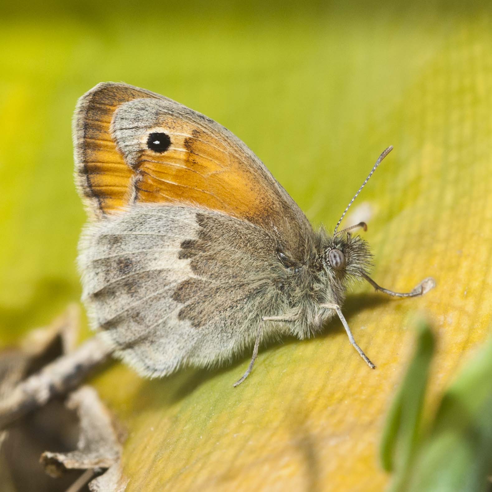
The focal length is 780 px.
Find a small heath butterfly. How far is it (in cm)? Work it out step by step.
Location: (199, 237)
Edges: (73, 137), (373, 365)
Span in pixels = √((373 − 73)² + (365 − 137)²) = 377 px
Physical span ≈ 2.3 cm
Distance = focal length × physical span ÷ span in pixels = 780 × 2.3 ÷ 377 = 4.8 cm
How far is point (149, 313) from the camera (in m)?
0.048
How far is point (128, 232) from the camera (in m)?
0.048
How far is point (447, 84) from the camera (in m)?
0.051
